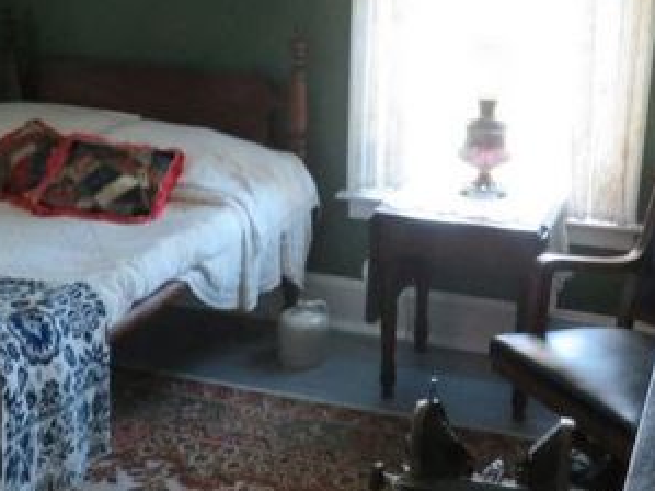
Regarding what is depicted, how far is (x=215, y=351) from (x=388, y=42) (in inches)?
52.4

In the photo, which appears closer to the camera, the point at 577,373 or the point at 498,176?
the point at 577,373

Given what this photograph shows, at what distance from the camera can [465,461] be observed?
1.17 m

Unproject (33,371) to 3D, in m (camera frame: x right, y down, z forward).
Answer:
(-0.69, 0.30, 2.37)

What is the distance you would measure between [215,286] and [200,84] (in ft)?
3.20

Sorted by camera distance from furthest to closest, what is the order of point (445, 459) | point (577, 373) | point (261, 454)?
point (261, 454)
point (577, 373)
point (445, 459)

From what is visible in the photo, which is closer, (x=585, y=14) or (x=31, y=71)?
(x=585, y=14)

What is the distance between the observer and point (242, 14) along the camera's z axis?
3.78 meters

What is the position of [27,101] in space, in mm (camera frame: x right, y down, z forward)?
(-1222, -593, 4029)

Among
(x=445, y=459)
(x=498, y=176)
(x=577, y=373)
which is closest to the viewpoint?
(x=445, y=459)

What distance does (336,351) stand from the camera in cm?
373

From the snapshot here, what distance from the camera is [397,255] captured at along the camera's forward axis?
321cm

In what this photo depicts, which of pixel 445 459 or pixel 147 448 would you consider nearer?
pixel 445 459

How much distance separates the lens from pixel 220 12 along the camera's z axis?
3810mm

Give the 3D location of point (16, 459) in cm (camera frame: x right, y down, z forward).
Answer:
(-72, 50, 234)

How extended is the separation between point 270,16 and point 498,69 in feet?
3.01

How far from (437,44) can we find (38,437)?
196cm

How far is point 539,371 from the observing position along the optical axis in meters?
2.46

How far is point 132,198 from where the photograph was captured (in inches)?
128

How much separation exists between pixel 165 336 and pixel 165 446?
87 cm

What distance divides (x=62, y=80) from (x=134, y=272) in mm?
1546

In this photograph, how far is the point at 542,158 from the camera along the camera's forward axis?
11.5 ft

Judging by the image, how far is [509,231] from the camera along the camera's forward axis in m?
3.05
